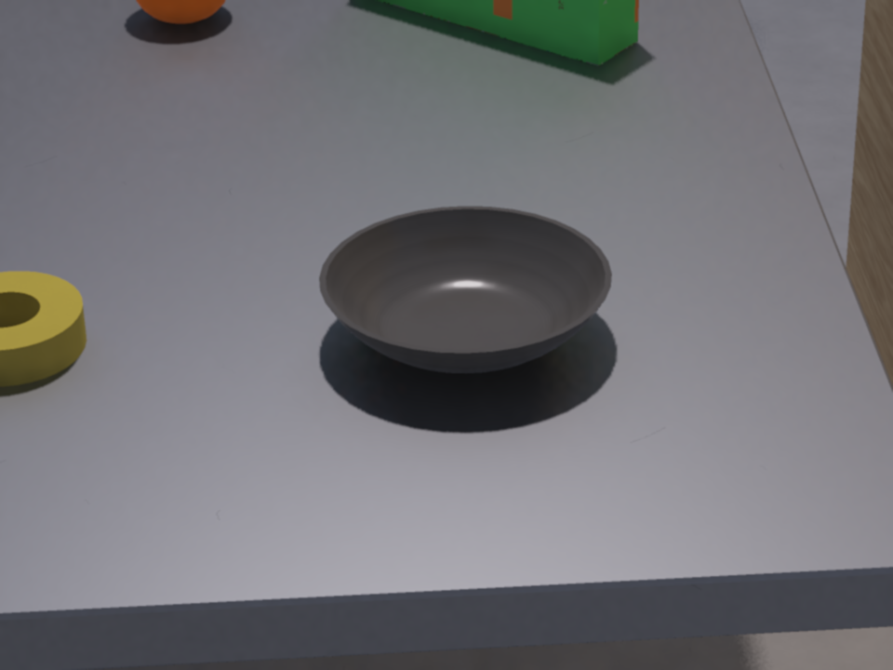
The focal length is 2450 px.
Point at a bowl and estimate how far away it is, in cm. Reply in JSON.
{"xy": [465, 287], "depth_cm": 115.3}
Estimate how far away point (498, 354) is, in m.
1.056
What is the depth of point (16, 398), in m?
1.086
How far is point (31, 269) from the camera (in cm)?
118.4
